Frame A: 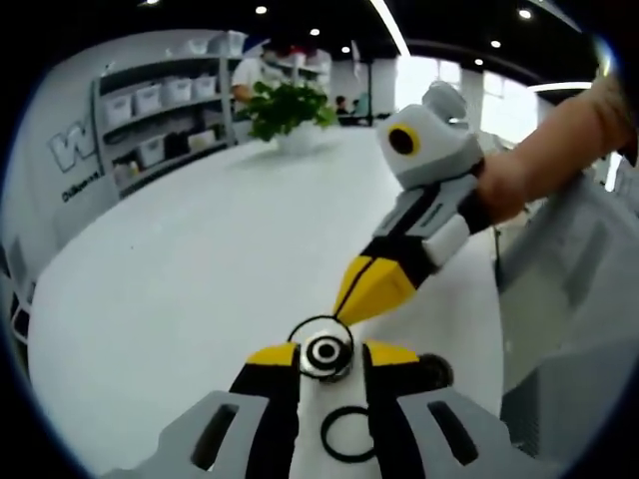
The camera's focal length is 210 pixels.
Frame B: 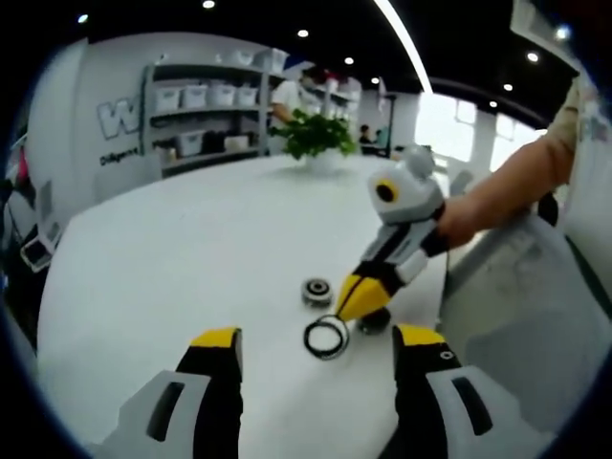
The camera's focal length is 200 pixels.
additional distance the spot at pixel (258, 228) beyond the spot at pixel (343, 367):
24.9 centimetres
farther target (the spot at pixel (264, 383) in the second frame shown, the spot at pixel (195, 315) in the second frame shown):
the spot at pixel (195, 315) in the second frame shown
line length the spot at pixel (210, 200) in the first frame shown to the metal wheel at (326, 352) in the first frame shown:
44.0 centimetres
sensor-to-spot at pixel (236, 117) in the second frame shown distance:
227.7 centimetres
